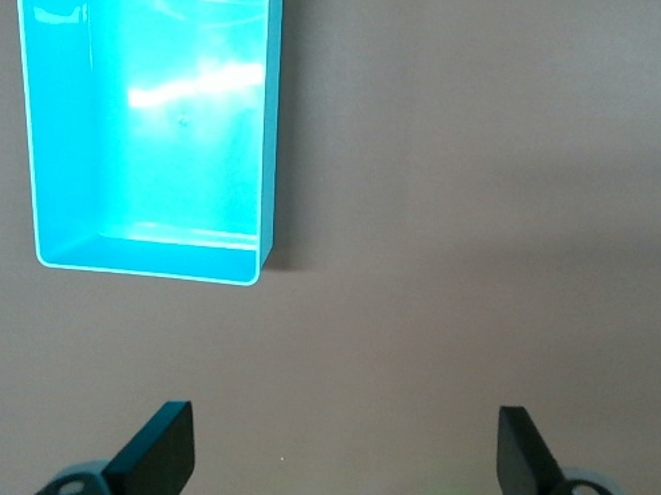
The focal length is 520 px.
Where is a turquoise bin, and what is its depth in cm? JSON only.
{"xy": [150, 46], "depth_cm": 58.9}
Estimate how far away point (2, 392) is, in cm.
70.5
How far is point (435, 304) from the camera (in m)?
0.65
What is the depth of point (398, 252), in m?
0.64
